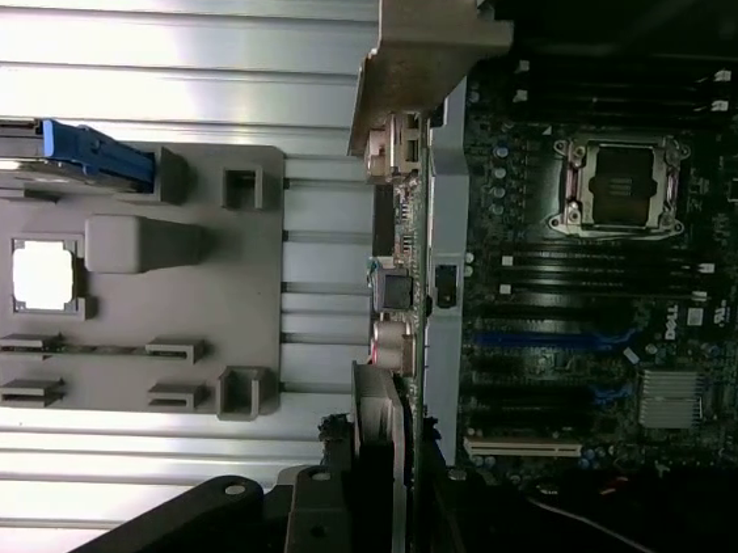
> The spot at pixel [548, 17] is how far from the camera?
325 millimeters.
> Tell me how far into the scene the spot at pixel [686, 30] sits, measured from the camera.
338 millimeters.
> Need to know the nearer one: the spot at pixel [223, 281] or the spot at pixel [266, 501].
The spot at pixel [266, 501].
